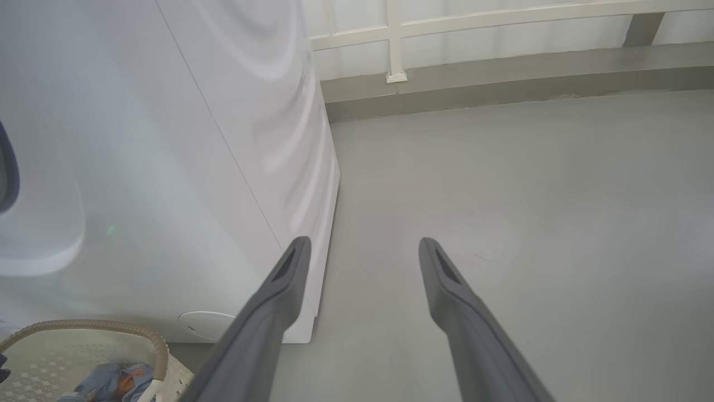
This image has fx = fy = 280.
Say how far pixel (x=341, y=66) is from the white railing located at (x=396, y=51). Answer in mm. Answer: 232
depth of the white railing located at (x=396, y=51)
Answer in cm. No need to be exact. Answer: 92
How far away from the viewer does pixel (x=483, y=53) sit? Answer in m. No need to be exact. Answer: 1.02
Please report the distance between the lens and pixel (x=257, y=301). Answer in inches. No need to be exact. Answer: 3
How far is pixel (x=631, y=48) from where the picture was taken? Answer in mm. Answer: 925
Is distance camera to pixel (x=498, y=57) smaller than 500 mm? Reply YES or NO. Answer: NO.
